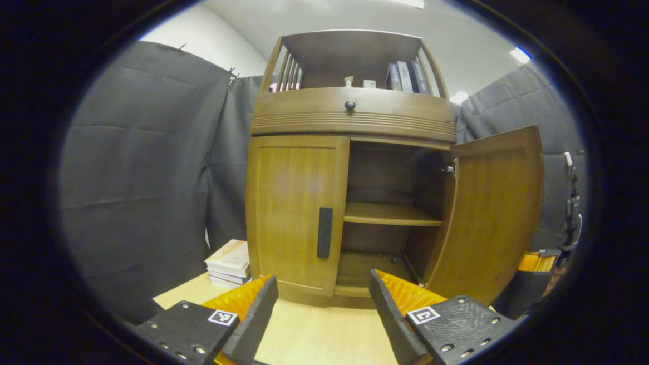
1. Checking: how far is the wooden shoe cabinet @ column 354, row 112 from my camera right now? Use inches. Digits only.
17.0
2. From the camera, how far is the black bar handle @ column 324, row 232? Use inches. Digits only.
16.9
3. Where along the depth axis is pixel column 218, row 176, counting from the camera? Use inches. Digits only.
40.1
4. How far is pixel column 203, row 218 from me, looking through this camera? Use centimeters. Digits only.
91.9
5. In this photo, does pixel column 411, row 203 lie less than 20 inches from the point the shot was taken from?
No.
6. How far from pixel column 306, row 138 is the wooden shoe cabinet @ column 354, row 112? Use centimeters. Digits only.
15.2
